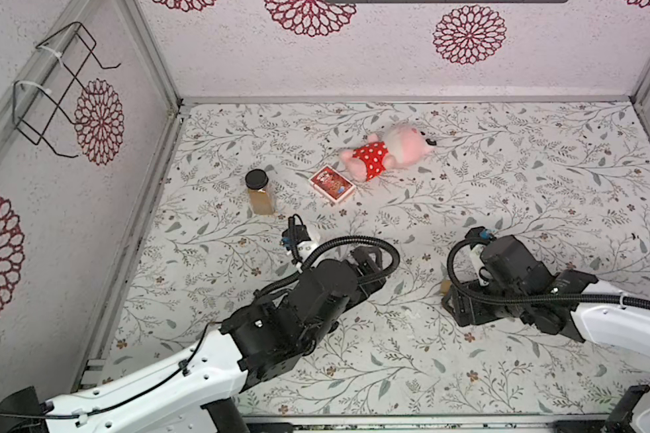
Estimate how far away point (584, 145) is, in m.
1.154
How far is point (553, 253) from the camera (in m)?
0.969
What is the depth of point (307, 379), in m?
0.824
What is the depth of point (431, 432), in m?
0.779
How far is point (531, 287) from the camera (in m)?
0.673
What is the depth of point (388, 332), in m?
0.874
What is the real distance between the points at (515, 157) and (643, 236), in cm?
30.5
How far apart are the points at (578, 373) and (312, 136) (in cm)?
72.4
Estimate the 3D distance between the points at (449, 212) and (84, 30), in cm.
76.0
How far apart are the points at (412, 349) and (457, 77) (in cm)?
67.4
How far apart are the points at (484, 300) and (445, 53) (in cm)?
62.8
